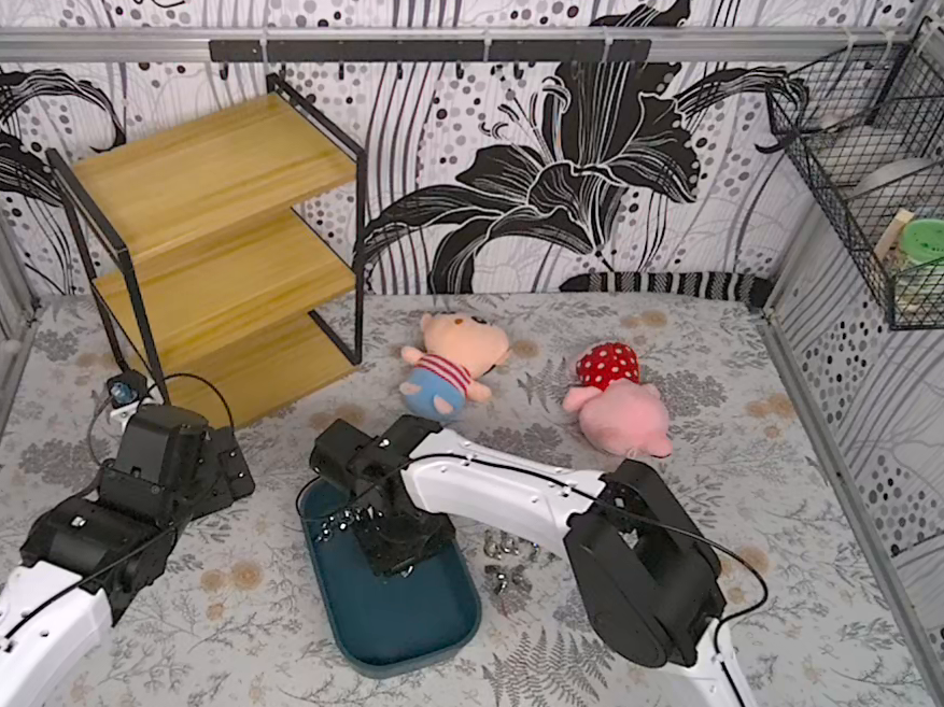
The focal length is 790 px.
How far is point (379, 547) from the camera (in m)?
0.866
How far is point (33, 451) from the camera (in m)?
1.064
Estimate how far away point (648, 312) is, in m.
1.225
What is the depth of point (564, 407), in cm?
107.4
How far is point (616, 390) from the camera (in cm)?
104.2
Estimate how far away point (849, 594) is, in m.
0.921
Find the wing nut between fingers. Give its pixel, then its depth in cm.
(507, 578), 92.8 cm
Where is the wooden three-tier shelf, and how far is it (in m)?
(226, 251), 1.065 m
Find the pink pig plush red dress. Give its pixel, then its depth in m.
(630, 416), 1.003 m
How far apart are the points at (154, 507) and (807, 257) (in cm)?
104.8
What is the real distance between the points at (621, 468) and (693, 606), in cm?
11.3
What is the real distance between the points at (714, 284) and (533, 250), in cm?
29.6
